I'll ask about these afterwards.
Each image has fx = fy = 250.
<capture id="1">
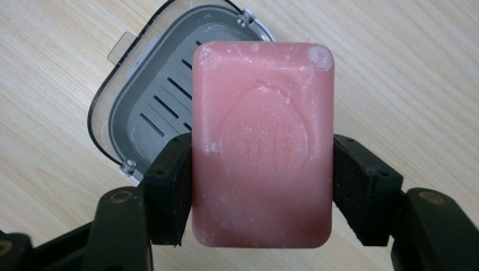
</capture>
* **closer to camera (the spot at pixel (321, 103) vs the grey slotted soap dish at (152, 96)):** spot at pixel (321, 103)
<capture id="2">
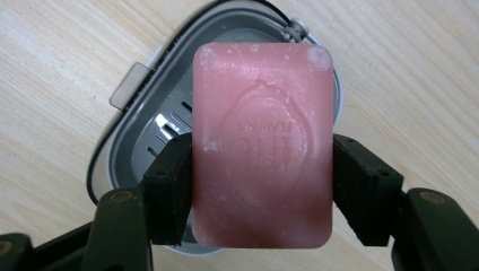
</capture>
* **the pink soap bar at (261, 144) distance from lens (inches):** 3.2
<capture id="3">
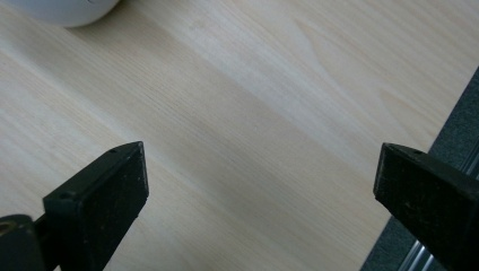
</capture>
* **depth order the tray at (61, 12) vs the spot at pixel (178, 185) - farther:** spot at pixel (178, 185)
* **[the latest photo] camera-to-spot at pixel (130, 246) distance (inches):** 6.4
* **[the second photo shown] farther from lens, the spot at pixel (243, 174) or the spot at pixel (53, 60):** spot at pixel (53, 60)
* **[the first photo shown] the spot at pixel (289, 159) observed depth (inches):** 3.2
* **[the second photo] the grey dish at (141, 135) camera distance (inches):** 5.4
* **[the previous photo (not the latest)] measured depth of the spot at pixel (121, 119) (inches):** 5.0
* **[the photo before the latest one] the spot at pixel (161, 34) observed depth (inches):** 6.0
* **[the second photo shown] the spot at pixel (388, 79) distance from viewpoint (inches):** 6.5
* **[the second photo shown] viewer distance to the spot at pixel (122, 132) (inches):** 5.0
